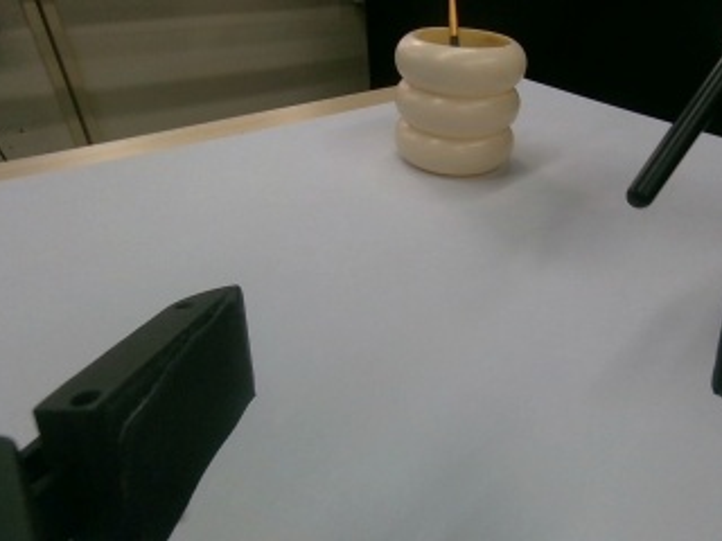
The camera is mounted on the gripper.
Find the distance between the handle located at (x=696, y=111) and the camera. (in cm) 20.3 centimeters
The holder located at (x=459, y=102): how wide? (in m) 0.099 meters
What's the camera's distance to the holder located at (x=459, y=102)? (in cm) 36.6 centimeters
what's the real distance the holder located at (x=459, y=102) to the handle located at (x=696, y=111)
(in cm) 19.5 centimeters
